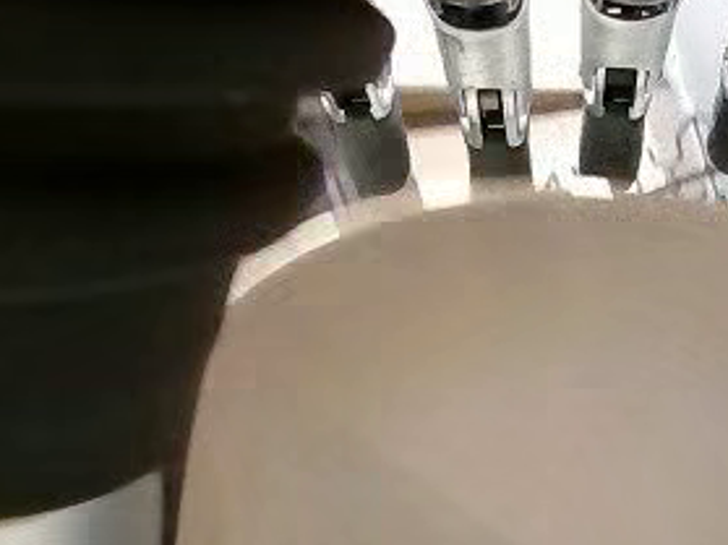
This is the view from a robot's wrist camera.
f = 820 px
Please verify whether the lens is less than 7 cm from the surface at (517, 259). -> no
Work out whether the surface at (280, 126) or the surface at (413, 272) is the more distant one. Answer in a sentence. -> Of the surface at (280, 126) and the surface at (413, 272), the camera is farther from the surface at (413, 272).
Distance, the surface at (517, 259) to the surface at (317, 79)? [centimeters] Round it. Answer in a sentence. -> Going straight from the surface at (517, 259) to the surface at (317, 79) covers 6 cm.
